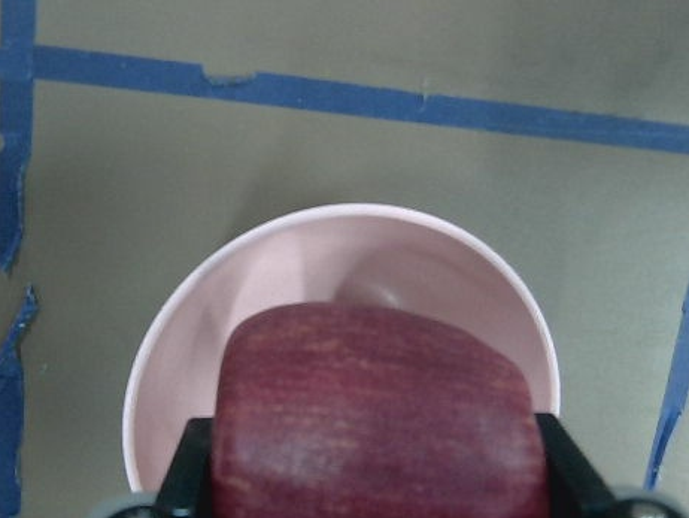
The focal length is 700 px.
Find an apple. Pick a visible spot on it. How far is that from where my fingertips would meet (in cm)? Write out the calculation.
Where the fingertips would meet: at (369, 453), depth ≈ 15.9 cm
Apple: at (382, 494), depth ≈ 12.2 cm
Forward = object depth − fingertip depth = 12.2 − 15.9 = -3.7 cm
Right of the fingertips ≈ 0.0 cm
Down from the fingertips ≈ -0.2 cm
Total distance = √(forward² + right² + down²) = √((-3.7)² + 0.0² + (-0.2)²) = 3.7 cm
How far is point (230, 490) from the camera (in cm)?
12.3
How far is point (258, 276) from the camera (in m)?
0.22
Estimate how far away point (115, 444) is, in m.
0.23
